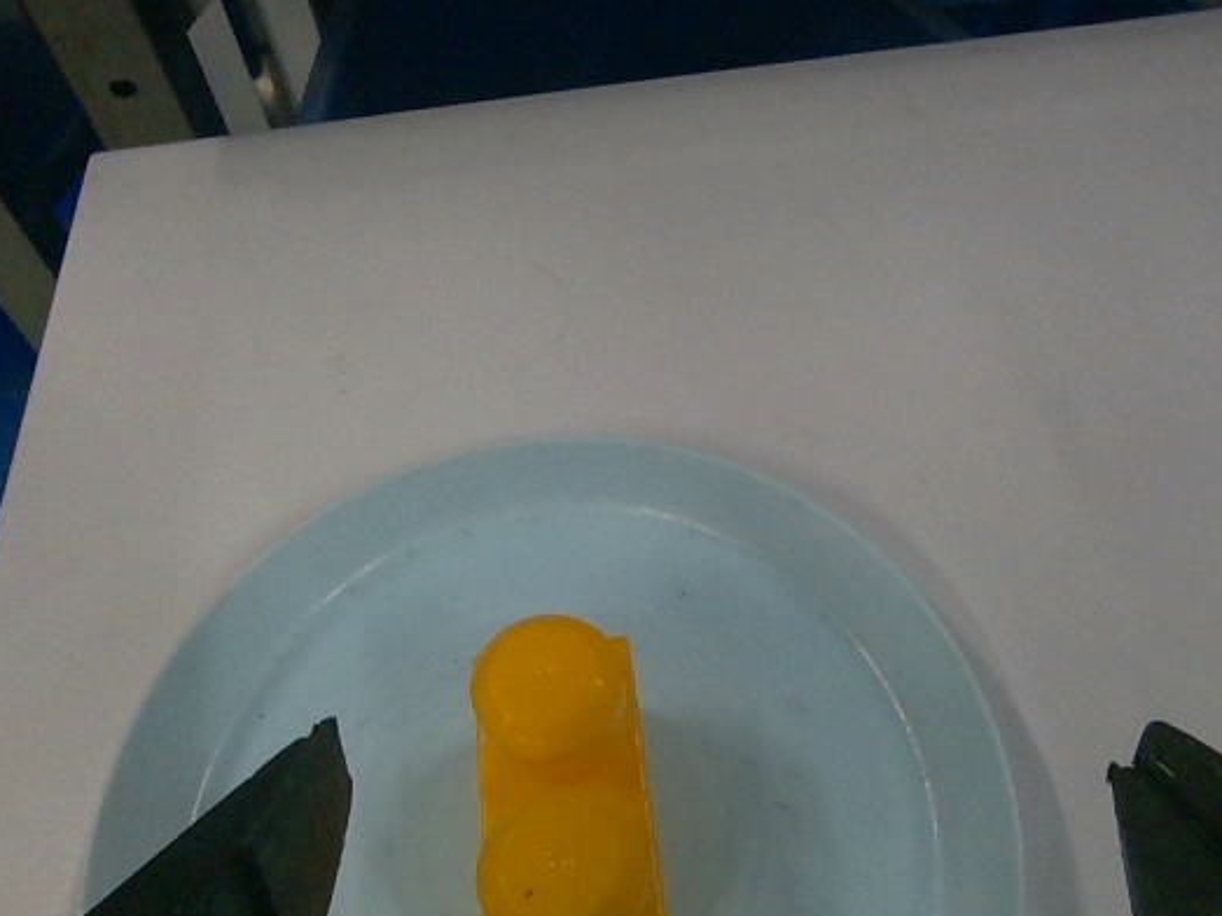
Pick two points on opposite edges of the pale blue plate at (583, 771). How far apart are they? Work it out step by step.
True size ≈ 18.4 cm
Opposite edges: (115, 771), (1008, 771)
Size in pixels = 1008 − 115 = 893 px
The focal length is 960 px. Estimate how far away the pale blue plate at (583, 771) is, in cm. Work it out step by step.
Depth = focal length × true size ÷ size in pixels = 960 × 18.4 ÷ 893 = 19.8 cm
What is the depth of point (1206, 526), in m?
0.241
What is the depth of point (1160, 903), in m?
0.091
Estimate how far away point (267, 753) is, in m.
0.209
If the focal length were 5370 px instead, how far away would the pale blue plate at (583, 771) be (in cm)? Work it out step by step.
Depth = focal length × true size ÷ size in pixels = 5370 × 18.4 ÷ 893 = 110.6 cm
